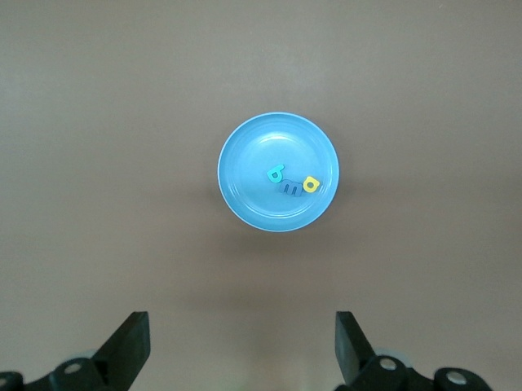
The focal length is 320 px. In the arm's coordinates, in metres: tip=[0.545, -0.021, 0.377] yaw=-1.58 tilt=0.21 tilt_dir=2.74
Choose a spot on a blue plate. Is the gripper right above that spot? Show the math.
Blue plate: at (278, 164)
Going straight down, the gripper lands at: (275, 173)
Offset right in the image ≈ 0.005 m
Offset up in the image ≈ 0.014 m
Image right, in the arm's axes = (cos(yaw), sin(yaw)) = (cos(-1.58), sin(-1.58)) = (-0.009, -1.000)
Image up, in the arm's axes = (-sin(yaw), cos(yaw)) = (1.000, -0.009)
Move = offset right · image right + offset up · image up = 0.005 · (-0.009, -1.000) + 0.014 · (1.000, -0.009) = (0.014, -0.005) m
New position = tip + move = (0.545, -0.021) + (0.014, -0.005) = (0.559, -0.026) m
Length of the move = √(0.014² + (-0.005)²) = 0.015 m
Lined up (within 0.02 m)? 0.015 < 0.02, so yes
